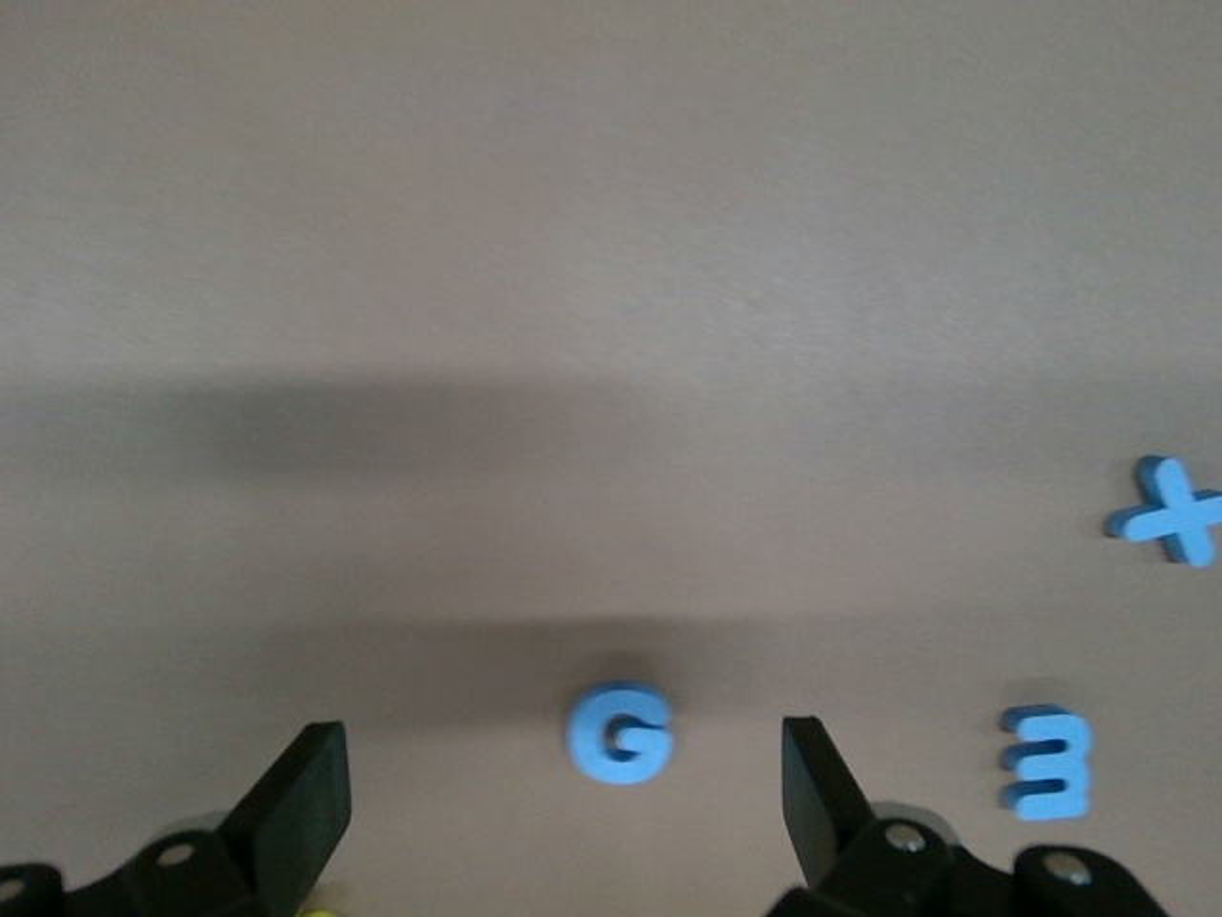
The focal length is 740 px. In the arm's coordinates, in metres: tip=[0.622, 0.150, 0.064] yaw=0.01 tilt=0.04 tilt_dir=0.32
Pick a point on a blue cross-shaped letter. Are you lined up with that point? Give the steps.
Blue cross-shaped letter: at (1177, 514)
Spot straight below the gripper: (570, 631)
Gap right in the image ≈ 0.192 m
Gap up in the image ≈ 0.033 m
Image right, in the arm's axes = (cos(yaw), sin(yaw)) = (cos(0.01), sin(0.01)) = (1.000, 0.010)
Image up, in the arm's axes = (-sin(yaw), cos(yaw)) = (-0.010, 1.000)
Move = gap right * image right + gap up * image up = 0.192 * (1.000, 0.010) + 0.033 * (-0.010, 1.000) = (0.192, 0.035) m
Target = tip + move = (0.622, 0.150) + (0.192, 0.035) = (0.814, 0.185) m
Distance to move = sqrt(0.192^2 + 0.035^2) = 0.195 m
Lined up (within 0.02 m)? 0.195 >= 0.02, so no
